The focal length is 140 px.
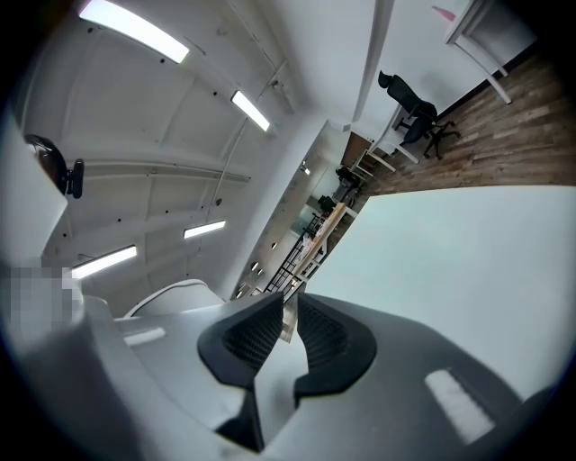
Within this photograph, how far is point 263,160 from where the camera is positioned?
11.627 feet

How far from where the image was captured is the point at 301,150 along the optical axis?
10.659ft

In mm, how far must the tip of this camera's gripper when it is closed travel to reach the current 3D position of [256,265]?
5396

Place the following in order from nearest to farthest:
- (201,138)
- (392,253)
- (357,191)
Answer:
(392,253) < (201,138) < (357,191)

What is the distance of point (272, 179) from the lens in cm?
363.1

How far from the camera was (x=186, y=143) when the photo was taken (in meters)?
1.635

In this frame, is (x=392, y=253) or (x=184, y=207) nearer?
(x=392, y=253)

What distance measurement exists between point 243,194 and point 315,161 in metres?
2.692

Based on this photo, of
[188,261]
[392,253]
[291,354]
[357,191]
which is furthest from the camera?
[357,191]

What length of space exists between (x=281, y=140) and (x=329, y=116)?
141.6cm

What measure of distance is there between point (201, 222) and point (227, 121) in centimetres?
248.4

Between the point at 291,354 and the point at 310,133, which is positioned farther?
the point at 310,133

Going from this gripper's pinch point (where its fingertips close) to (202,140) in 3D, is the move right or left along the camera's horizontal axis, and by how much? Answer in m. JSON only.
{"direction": "left", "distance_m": 1.492}

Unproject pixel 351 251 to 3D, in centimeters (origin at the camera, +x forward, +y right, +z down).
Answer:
(39.2, 18.6, 7.4)

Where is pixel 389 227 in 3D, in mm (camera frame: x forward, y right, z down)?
(265, 220, 0)

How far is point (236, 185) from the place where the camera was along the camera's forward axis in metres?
3.486

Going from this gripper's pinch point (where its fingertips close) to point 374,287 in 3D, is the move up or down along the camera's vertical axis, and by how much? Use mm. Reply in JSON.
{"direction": "down", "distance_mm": 48}

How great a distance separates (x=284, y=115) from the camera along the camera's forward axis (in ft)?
9.893

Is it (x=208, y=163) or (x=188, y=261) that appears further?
(x=188, y=261)

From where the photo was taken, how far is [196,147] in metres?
1.834

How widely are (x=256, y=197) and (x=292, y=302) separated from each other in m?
3.153

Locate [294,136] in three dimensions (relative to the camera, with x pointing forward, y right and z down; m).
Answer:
(3.177, 0.108, -2.380)

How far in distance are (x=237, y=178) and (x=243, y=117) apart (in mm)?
1493

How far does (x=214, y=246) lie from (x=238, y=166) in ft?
9.501

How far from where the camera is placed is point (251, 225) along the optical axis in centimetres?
415.0

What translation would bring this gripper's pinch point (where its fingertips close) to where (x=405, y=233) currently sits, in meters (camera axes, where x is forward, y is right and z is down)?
(0.092, 0.210, -0.042)

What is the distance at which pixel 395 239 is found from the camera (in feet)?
0.723
